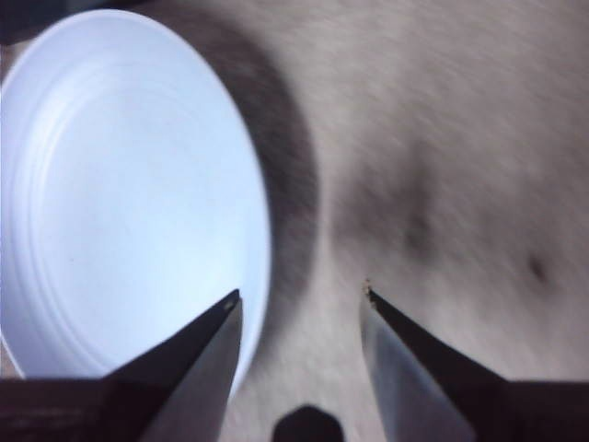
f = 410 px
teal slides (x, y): not found
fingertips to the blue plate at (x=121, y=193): 5 inches
